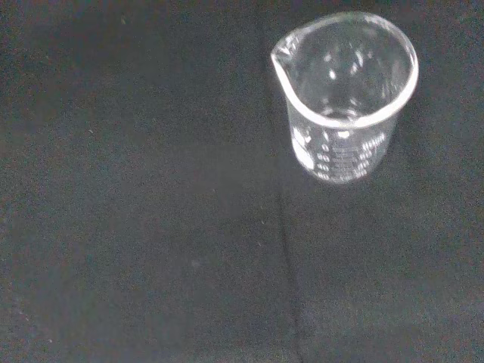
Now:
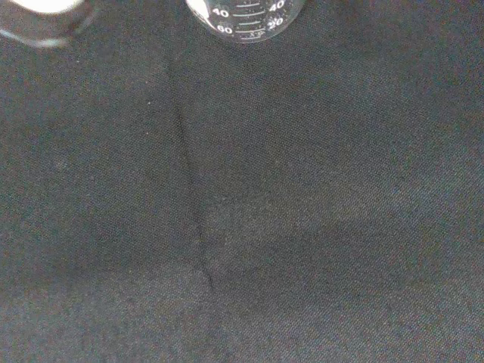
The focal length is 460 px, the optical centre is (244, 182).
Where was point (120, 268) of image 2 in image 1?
[234, 347]
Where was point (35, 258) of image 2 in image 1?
[172, 333]
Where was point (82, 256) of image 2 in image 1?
[206, 335]
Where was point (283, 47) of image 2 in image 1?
[364, 187]
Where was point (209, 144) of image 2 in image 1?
[306, 255]
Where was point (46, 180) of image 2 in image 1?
[184, 274]
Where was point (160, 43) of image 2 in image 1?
[272, 179]
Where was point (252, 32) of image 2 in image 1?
[342, 178]
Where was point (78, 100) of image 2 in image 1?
[211, 217]
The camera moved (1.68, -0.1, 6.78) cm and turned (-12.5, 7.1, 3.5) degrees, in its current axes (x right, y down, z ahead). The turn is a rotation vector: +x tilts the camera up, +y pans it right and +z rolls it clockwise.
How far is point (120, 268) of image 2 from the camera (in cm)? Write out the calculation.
Same point in image 1: (234, 347)
Lens distortion: small
With the camera's turn undone = (234, 347) rotated by (12.5, -7.1, -3.5) degrees = (185, 243)
Parallax in x = 185 − 120 = 65 px
Pixels from centre = 185 − 244 = -59 px
Depth = (focal length × move right − pixels from centre × move ahead) ÷ parallax = (460 × 1.68 − (-59) × 6.78) ÷ 65 = (772.8 − (-400.02)) ÷ 65 = 1172.82 ÷ 65 = 18.0 cm
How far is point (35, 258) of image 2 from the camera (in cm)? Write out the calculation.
Same point in image 1: (172, 333)
Lens distortion: small
With the camera's turn undone = (172, 333) rotated by (12.5, -7.1, -3.5) degrees = (123, 236)
Parallax in x = 123 − 35 = 88 px
Pixels from centre = 123 − 244 = -121 px
Depth = (focal length × move right − pixels from centre × move ahead) ÷ parallax = (460 × 1.68 − (-121) × 6.78) ÷ 88 = (772.8 − (-820.38)) ÷ 88 = 1593.18 ÷ 88 = 18.1 cm
